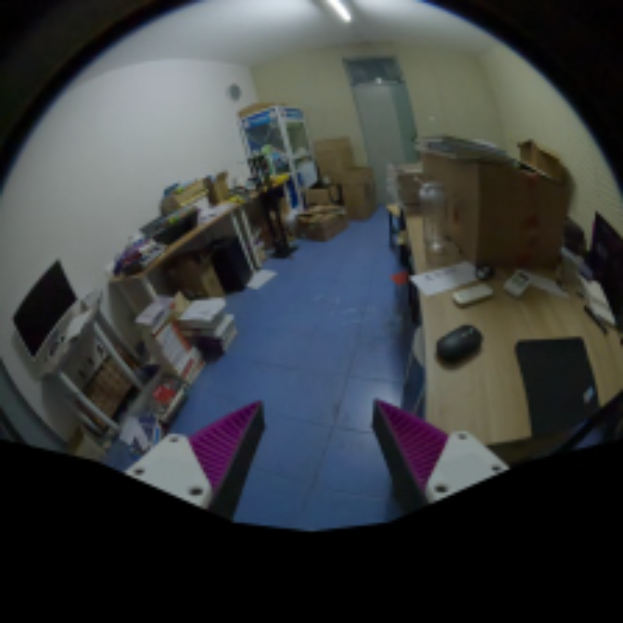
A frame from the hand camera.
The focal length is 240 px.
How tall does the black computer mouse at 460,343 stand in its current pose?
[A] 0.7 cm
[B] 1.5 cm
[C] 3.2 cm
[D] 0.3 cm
[C]
